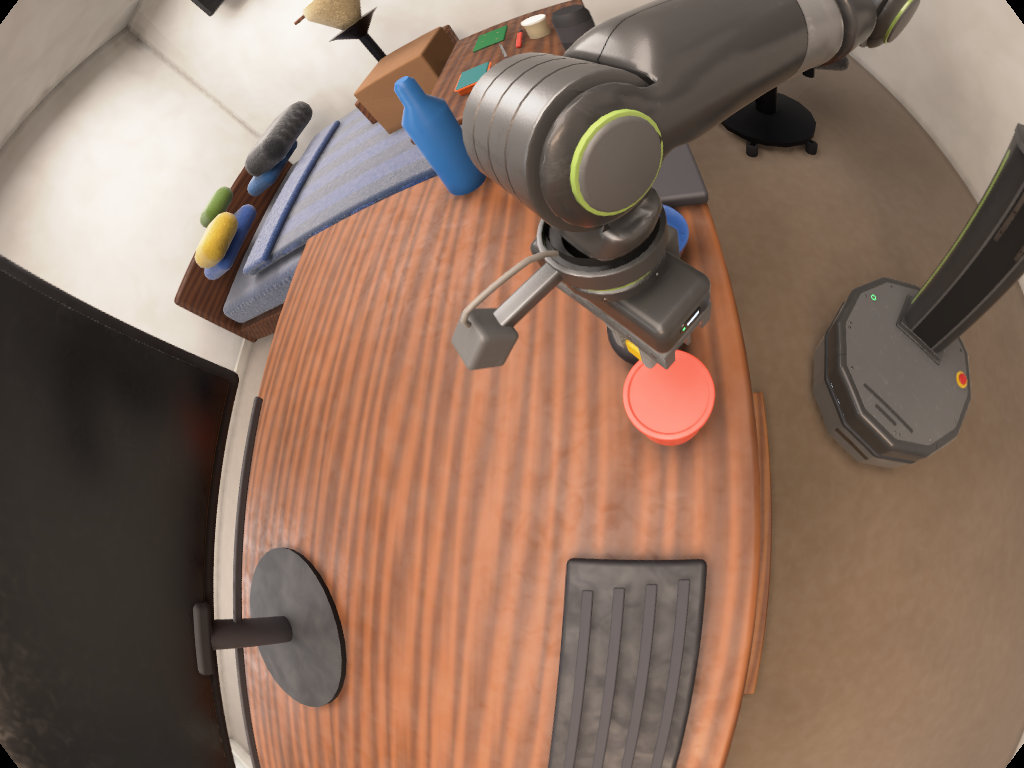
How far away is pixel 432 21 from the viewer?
1.692 meters

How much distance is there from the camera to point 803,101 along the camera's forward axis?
1.180 meters

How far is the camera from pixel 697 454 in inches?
15.18

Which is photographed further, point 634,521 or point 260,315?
point 260,315

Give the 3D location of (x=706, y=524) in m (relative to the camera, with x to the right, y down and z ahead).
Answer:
(0.213, 0.154, 0.356)

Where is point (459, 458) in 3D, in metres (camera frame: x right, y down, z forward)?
(-0.073, 0.104, 0.514)

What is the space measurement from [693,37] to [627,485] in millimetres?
411

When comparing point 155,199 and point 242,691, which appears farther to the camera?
point 155,199

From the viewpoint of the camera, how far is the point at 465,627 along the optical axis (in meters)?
0.428

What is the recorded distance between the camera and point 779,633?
734 mm

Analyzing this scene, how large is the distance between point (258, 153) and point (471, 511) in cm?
267.6

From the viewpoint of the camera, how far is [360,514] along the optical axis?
0.559m

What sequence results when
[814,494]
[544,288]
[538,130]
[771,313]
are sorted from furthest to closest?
[771,313], [814,494], [544,288], [538,130]

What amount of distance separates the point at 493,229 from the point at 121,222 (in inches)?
115.93

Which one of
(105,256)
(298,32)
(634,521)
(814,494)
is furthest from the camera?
(298,32)

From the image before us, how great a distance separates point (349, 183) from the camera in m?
1.500

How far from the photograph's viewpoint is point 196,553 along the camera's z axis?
40.6cm

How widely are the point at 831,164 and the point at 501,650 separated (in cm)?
206.6

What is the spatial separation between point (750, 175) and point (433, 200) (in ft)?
4.501

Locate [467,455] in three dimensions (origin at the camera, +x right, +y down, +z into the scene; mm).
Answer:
(-61, 98, 510)

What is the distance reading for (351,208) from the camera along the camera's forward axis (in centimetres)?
139.0

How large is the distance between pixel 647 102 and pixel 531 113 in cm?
4.1

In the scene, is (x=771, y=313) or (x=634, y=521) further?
(x=771, y=313)
